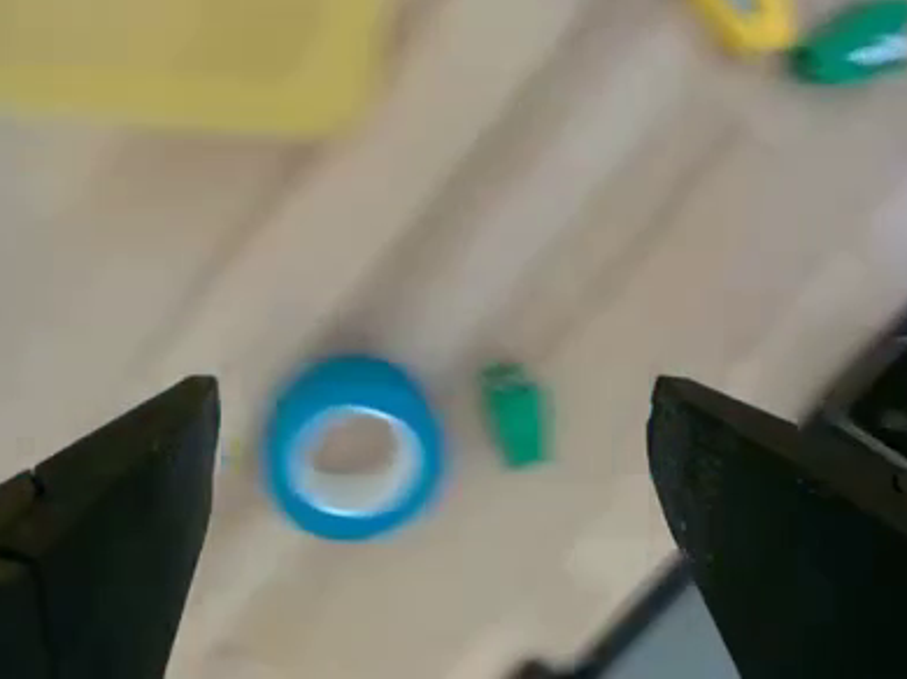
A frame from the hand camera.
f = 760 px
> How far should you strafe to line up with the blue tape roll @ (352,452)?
1.2 centimeters left.
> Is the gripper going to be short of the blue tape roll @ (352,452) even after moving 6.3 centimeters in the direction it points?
Yes.
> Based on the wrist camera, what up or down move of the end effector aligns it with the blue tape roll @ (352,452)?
9.6 centimeters down.
